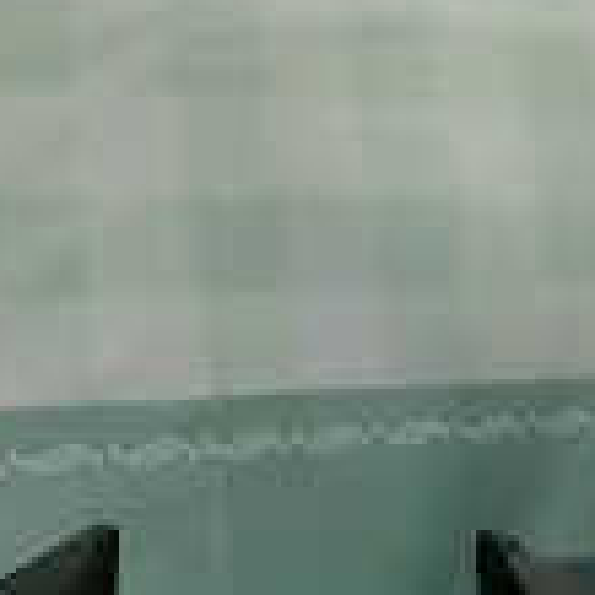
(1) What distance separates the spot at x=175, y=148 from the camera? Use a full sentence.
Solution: From where the picture was taken, the spot at x=175, y=148 is about 49.0 centimeters away.
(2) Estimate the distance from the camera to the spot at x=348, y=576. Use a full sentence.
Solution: The spot at x=348, y=576 lies at roughly 47.1 centimeters from the camera.
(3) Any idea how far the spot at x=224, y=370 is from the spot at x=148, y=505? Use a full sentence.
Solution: Going straight from the spot at x=224, y=370 to the spot at x=148, y=505 covers 5.8 centimeters.
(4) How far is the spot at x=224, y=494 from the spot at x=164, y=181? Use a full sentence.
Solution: The distance separating the spot at x=224, y=494 and the spot at x=164, y=181 is roughly 11.8 centimeters.
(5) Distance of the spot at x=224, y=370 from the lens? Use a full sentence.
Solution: The spot at x=224, y=370 appears at a camera distance of 47.4 centimeters.
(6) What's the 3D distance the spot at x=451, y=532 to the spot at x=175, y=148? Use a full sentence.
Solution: A string stretched from the spot at x=451, y=532 to the spot at x=175, y=148 would measure 17.9 centimeters.
